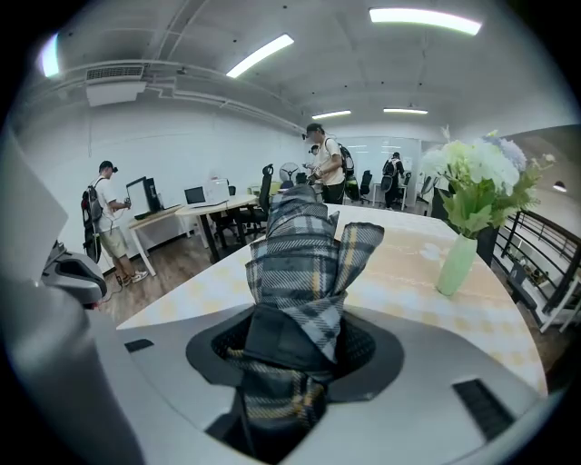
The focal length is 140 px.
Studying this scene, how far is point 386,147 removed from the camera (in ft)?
13.999

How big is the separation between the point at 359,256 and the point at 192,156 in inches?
157.76

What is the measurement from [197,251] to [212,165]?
92.31 inches

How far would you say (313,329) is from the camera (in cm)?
7.2

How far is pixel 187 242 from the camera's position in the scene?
8.167 feet

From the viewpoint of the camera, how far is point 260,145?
4.163m

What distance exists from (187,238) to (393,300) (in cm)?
360.3

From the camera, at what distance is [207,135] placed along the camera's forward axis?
9.033 ft

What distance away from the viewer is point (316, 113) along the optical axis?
15.292 feet

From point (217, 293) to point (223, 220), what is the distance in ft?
7.535

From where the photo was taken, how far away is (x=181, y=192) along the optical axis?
2.611m

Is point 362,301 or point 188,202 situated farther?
point 188,202

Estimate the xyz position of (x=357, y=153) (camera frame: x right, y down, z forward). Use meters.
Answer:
(2.724, -3.388, 4.980)

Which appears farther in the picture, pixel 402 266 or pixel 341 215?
pixel 341 215

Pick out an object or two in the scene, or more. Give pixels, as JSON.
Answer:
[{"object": "green vase", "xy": [457, 262]}]

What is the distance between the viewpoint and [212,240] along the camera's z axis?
160.8 centimetres

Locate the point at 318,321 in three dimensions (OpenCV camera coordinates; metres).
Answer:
(0.015, 0.051, 0.072)
